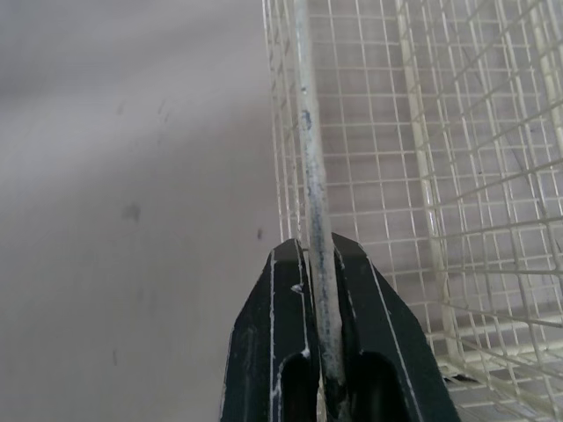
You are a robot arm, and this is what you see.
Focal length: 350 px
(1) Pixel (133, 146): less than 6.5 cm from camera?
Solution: No.
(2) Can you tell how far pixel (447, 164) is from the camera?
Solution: 17.5 cm.
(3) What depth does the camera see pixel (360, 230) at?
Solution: 16.6 cm.
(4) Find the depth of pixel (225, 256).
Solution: 15.9 cm.
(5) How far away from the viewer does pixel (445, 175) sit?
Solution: 17.5 cm.
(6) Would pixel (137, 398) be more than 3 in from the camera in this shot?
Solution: Yes.
